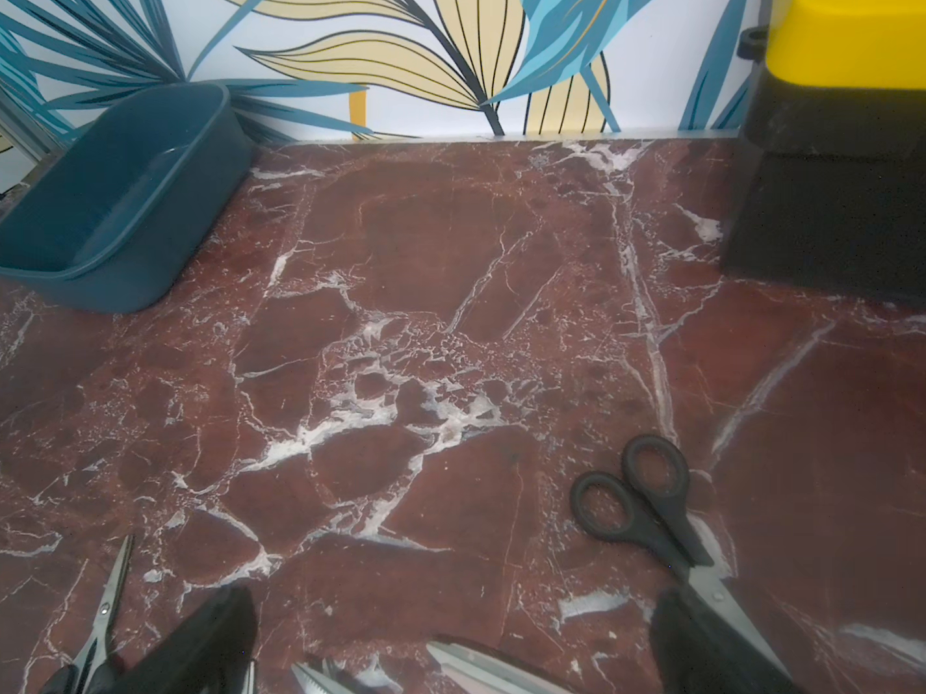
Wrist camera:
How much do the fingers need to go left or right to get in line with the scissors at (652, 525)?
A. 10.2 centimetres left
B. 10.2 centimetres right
B
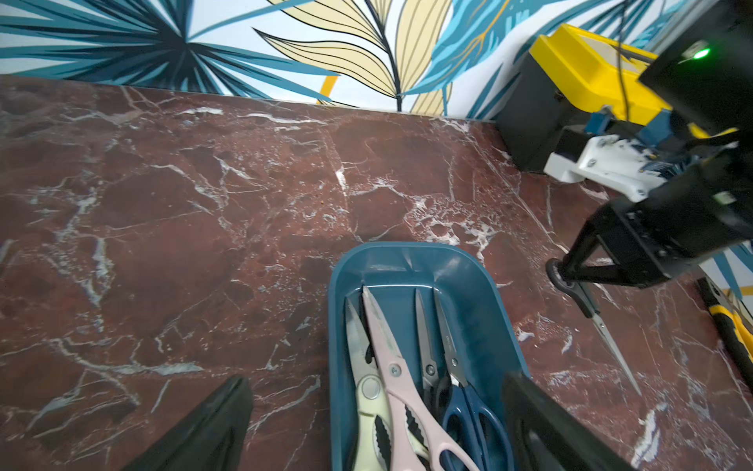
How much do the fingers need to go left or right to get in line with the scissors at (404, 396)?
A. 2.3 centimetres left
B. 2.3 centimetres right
B
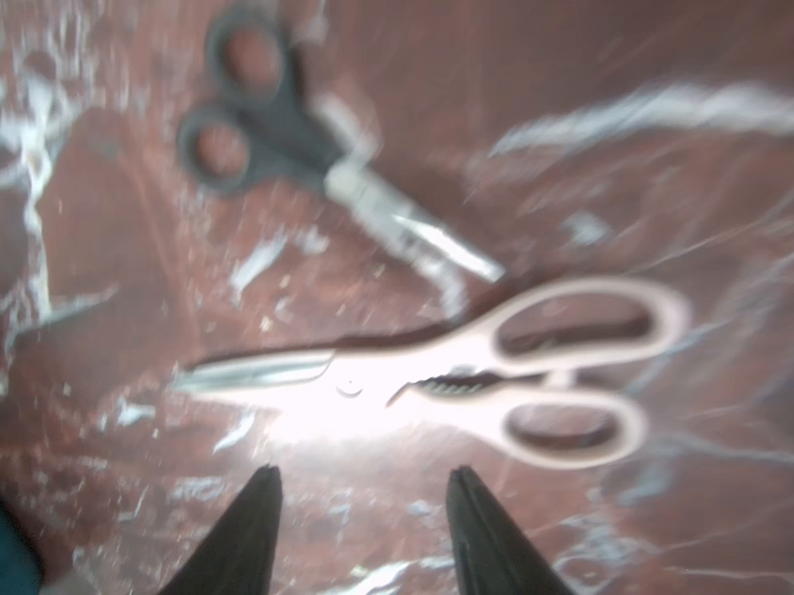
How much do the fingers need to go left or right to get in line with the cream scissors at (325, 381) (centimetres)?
1.7 centimetres left
